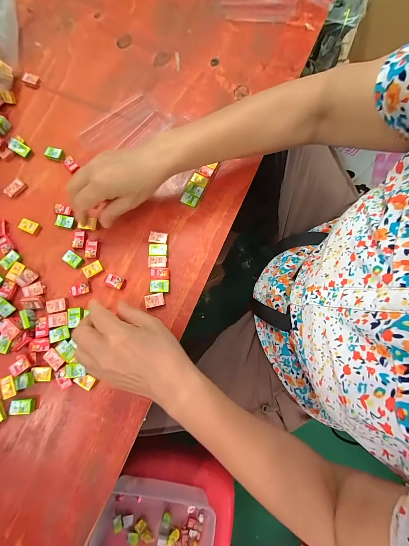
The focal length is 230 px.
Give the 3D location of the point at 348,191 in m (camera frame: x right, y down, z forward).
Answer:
(0.279, -0.159, 0.443)

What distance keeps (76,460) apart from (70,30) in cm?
67.2

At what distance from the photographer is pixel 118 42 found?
0.40 m

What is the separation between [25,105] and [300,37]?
0.48m

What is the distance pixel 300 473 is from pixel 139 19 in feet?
2.30

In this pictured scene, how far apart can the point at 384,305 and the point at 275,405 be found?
254 mm

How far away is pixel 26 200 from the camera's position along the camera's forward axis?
34.0 cm

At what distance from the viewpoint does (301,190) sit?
0.46 metres

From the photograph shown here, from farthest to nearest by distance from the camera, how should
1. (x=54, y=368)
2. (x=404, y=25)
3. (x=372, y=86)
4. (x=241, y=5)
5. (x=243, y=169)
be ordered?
(x=404, y=25), (x=241, y=5), (x=243, y=169), (x=54, y=368), (x=372, y=86)

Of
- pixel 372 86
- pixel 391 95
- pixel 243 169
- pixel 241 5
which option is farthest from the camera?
pixel 241 5

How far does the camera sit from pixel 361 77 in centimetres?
22.9

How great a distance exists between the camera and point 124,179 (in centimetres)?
25.9

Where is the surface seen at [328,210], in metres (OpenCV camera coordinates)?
(0.245, -0.124, 0.451)

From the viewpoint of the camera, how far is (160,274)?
313 millimetres

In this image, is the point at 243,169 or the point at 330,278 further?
the point at 243,169

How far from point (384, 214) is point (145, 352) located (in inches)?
10.02

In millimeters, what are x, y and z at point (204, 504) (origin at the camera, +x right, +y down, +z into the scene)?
(0, 482, 475)

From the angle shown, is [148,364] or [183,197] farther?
[183,197]

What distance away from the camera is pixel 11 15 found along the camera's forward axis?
1.257 feet

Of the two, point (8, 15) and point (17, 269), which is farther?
point (8, 15)

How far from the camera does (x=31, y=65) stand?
384mm

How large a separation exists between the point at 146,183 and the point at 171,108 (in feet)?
0.64

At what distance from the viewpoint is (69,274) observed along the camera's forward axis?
0.32 m
